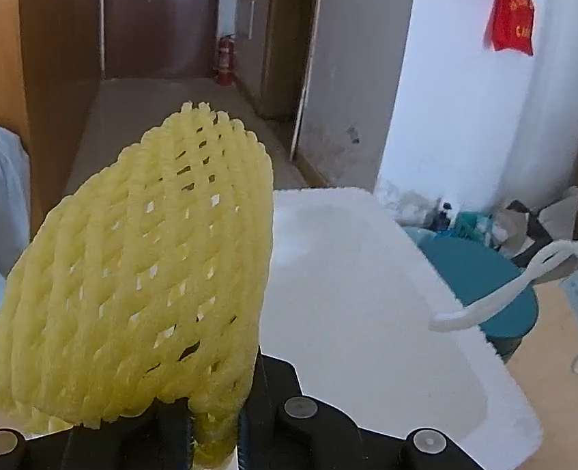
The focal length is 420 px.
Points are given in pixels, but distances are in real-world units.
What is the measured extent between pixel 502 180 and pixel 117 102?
8.884 feet

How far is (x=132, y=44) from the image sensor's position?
3.314 m

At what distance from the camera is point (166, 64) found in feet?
11.593

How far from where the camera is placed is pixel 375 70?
154.7cm

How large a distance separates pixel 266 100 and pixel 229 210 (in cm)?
297.2

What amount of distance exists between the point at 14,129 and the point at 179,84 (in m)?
2.459

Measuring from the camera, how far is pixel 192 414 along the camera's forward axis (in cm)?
7.8

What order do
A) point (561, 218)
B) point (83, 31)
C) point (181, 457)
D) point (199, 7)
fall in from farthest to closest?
point (199, 7)
point (83, 31)
point (561, 218)
point (181, 457)

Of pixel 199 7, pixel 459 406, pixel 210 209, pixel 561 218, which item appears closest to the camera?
pixel 210 209

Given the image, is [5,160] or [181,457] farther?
[5,160]

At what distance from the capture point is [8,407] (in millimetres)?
61

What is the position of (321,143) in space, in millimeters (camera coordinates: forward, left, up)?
(2083, -172, 458)

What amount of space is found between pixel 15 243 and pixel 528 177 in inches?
90.49

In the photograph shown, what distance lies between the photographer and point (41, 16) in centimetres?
122.9

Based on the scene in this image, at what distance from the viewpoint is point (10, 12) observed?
952mm

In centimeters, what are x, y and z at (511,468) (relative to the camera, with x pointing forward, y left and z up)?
(11.8, -8.3, -8.2)

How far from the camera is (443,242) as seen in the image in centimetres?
26.2

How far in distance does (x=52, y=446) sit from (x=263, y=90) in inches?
119.42

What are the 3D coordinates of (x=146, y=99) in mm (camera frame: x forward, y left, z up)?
(3047, 1100, 1072)

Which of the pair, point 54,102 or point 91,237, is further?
point 54,102

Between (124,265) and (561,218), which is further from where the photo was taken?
(561,218)

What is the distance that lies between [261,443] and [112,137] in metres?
2.623

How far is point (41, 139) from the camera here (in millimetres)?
1367
